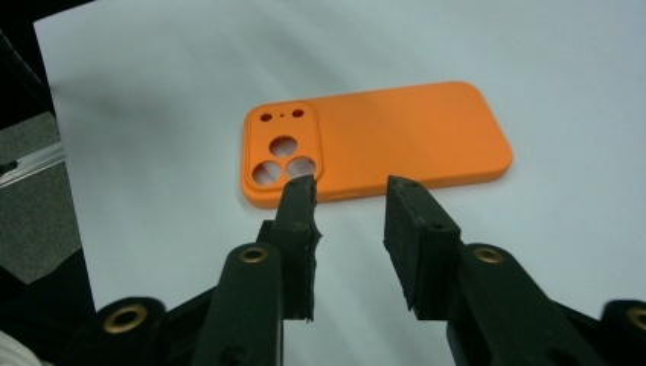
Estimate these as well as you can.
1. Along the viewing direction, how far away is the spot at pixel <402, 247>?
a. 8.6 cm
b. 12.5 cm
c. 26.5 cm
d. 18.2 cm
a
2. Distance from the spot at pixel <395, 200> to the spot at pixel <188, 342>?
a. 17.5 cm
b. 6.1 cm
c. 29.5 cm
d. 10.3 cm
b
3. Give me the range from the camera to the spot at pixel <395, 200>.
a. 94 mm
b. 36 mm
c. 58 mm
a
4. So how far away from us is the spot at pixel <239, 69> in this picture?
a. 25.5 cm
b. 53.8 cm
a
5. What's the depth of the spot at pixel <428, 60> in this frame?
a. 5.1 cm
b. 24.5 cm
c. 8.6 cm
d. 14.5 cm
b
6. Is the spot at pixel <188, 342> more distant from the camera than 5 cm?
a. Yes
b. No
a
